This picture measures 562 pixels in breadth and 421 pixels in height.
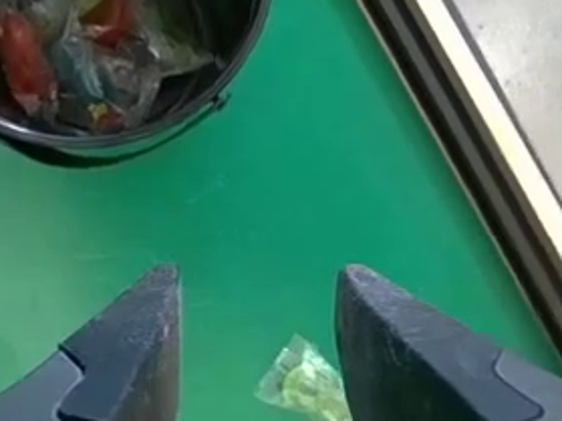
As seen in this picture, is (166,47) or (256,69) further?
(256,69)

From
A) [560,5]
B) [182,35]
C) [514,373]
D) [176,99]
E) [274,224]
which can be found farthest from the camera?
[560,5]

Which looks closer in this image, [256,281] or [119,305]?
[119,305]

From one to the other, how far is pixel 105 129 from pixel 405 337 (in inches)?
10.05

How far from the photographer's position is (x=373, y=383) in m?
0.091

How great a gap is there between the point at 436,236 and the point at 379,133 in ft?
0.215

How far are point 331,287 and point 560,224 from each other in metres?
0.134

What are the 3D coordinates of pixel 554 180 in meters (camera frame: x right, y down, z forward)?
(0.508, -0.058, 1.286)

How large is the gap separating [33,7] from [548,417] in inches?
12.17

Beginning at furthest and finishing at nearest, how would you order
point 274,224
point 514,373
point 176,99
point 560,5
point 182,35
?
1. point 560,5
2. point 274,224
3. point 182,35
4. point 176,99
5. point 514,373

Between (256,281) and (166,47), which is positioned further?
(256,281)

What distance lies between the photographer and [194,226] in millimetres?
357

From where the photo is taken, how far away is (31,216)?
1.119 ft

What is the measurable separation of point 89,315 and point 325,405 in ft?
0.442

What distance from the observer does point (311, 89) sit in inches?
14.64

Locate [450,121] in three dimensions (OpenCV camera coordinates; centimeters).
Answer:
(9.1, -4.9, 37.1)

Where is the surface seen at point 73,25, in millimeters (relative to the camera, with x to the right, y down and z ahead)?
(-101, -90, 309)

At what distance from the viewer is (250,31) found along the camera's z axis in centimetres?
24.6

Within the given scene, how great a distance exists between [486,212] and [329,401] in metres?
0.137

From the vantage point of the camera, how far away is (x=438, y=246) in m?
0.380

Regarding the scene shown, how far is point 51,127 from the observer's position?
1.013 feet

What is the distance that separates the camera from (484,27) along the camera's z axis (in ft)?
4.200

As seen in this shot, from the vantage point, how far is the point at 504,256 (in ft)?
1.265
